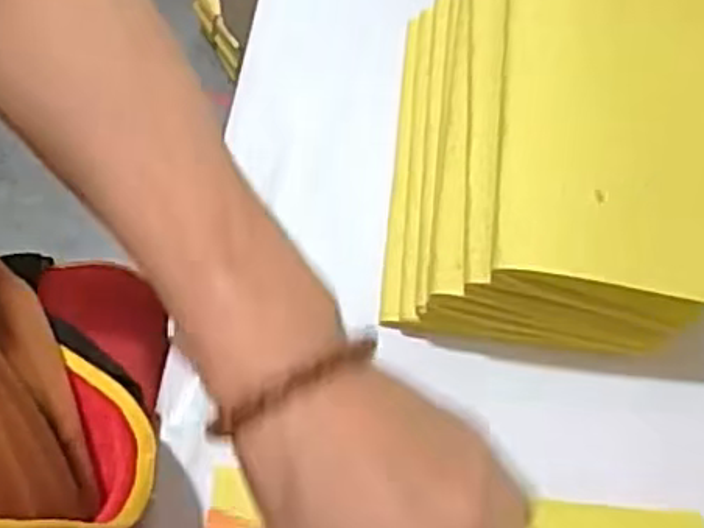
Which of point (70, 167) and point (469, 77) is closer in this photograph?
point (70, 167)

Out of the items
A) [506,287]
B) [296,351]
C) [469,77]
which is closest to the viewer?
[296,351]

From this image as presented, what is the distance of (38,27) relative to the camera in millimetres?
280

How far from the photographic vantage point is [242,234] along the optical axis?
0.289 m

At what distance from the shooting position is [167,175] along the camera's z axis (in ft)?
0.929

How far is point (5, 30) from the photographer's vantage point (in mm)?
275

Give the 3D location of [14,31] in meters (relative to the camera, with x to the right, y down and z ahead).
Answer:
(-0.103, -0.071, 0.276)

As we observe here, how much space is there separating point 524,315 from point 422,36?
0.505ft

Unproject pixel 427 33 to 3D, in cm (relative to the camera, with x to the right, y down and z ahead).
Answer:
(3.8, -11.6, 47.5)

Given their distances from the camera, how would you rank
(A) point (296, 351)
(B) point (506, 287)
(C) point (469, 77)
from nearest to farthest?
(A) point (296, 351)
(B) point (506, 287)
(C) point (469, 77)

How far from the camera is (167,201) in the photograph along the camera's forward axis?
0.283 meters

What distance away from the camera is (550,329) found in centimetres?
43.7

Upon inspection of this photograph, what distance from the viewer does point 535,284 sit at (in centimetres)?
38.1

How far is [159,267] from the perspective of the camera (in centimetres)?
28.5

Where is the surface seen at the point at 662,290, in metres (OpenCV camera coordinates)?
(0.120, 0.010, 0.378)

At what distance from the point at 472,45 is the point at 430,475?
0.228 meters

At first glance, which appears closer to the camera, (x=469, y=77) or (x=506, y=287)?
(x=506, y=287)

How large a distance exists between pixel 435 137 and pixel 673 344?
0.144 metres

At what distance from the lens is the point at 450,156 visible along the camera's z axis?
1.401 feet

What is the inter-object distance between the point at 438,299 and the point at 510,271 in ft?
0.156

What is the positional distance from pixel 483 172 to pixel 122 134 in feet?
0.571

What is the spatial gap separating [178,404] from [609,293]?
0.201 m
